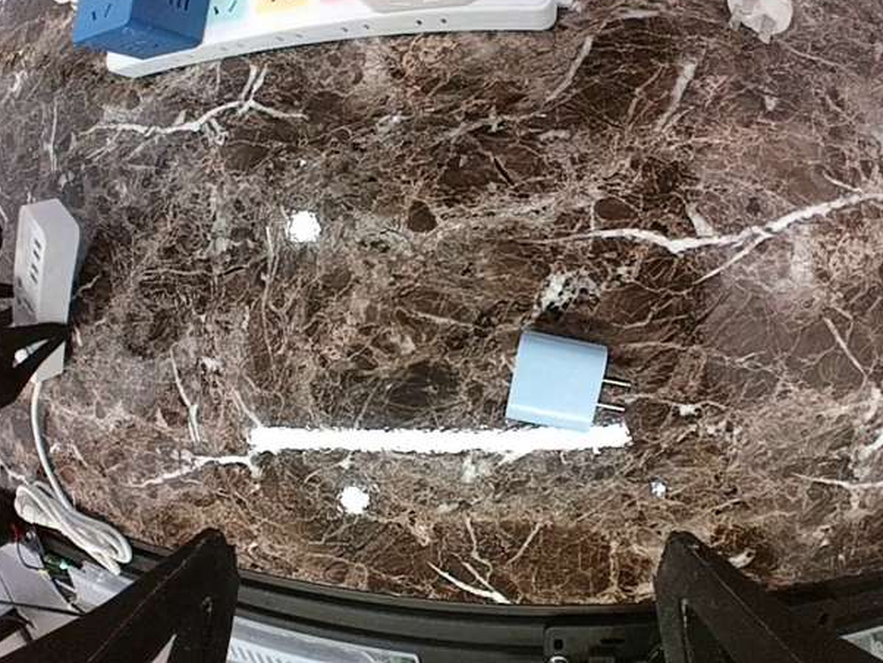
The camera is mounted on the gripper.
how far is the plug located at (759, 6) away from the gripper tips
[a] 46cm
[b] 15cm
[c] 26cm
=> c
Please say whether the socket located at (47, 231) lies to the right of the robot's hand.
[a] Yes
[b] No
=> b
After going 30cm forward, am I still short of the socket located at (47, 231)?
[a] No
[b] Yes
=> a
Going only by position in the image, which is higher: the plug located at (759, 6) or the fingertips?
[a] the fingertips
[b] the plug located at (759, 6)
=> b
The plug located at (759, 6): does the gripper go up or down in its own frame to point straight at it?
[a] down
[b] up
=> b
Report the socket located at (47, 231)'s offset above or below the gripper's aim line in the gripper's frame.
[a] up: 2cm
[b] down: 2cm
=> a
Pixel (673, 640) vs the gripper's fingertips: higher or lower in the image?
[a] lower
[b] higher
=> a
